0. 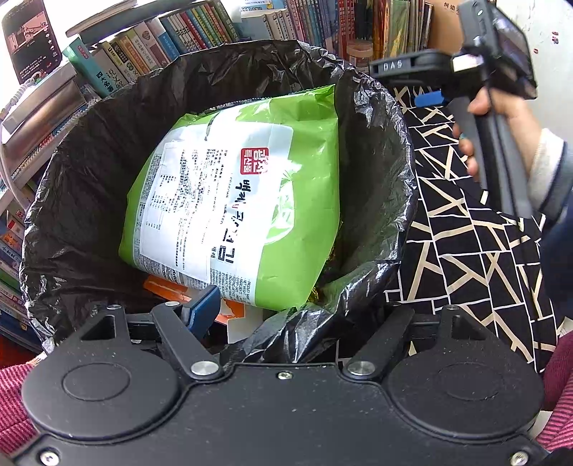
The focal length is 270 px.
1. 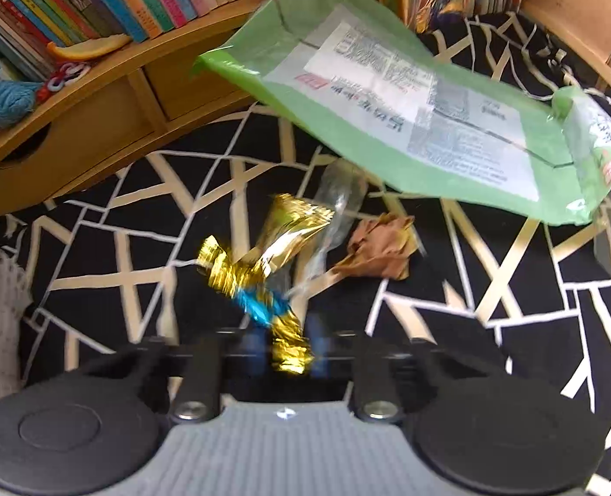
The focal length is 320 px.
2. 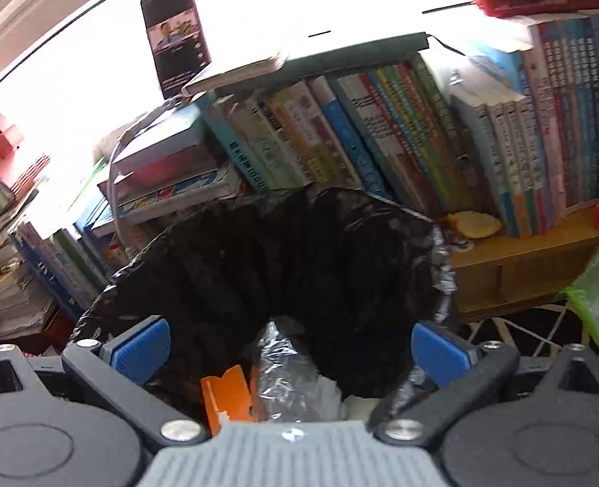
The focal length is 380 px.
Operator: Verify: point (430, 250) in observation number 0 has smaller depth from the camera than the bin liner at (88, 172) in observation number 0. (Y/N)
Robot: N
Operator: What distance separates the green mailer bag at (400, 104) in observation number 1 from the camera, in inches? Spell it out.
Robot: eight inches
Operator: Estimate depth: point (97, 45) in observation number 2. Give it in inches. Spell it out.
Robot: twenty inches
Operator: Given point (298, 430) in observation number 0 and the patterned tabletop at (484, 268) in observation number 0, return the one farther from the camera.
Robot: the patterned tabletop at (484, 268) in observation number 0
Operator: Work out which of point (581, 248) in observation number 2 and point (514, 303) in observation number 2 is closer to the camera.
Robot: point (581, 248) in observation number 2
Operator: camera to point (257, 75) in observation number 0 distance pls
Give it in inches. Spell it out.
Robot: nine inches
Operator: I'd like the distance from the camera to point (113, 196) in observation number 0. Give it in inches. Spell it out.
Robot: nine inches
